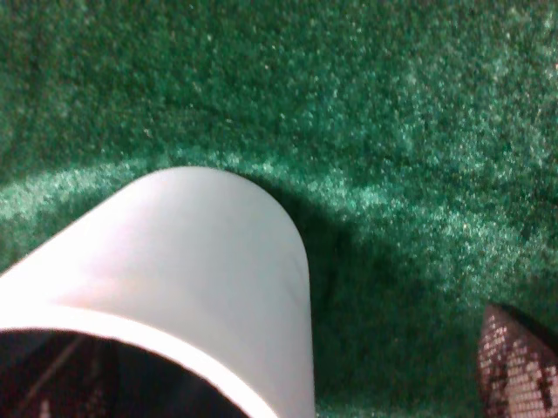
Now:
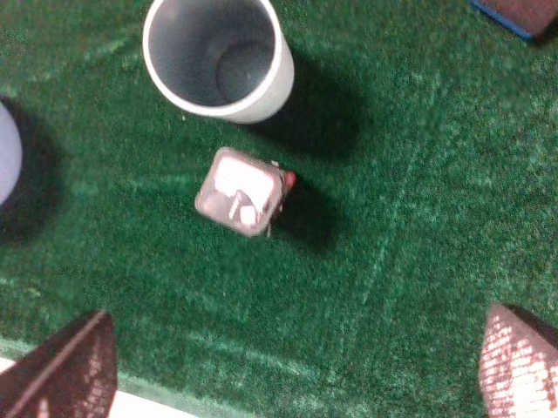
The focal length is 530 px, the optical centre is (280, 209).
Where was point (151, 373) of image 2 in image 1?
out of view
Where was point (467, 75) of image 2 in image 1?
out of view
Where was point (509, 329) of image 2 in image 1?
on the gripper
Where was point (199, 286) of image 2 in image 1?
out of view
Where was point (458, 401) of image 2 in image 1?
out of view
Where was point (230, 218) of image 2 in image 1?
out of view
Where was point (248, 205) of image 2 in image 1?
out of view
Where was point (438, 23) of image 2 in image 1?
out of view
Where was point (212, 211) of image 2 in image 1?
out of view
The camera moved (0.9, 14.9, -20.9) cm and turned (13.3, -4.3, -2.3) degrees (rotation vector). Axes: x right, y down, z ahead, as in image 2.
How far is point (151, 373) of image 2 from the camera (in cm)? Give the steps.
Match in image 1: out of view, so can't triangulate
Estimated depth: about 40.7 cm
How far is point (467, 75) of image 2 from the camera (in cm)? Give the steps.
Match in image 1: out of view, so can't triangulate
Estimated depth: about 36.2 cm
